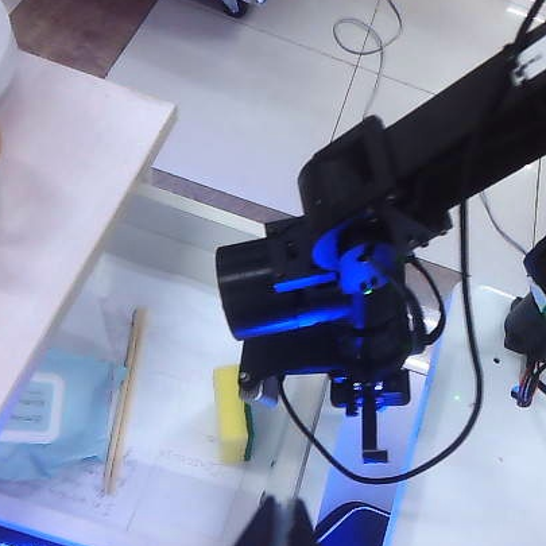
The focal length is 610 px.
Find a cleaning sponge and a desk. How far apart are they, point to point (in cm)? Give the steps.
Cleaning sponge: at (228, 413), depth ≈ 54.8 cm
Desk: at (20, 289), depth ≈ 49.5 cm
Gap across the image ≈ 19.4 cm
Depth gap = 54.8 - 49.5 = 5.3 cm
Distance = √(gap across the image² + depth gap²) = √(19.4² + 5.3²) = 20.1 cm
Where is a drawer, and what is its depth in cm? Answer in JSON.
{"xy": [171, 382], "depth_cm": 65.0}
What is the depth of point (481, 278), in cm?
154.5
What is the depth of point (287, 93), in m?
1.723
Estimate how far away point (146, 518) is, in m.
0.579
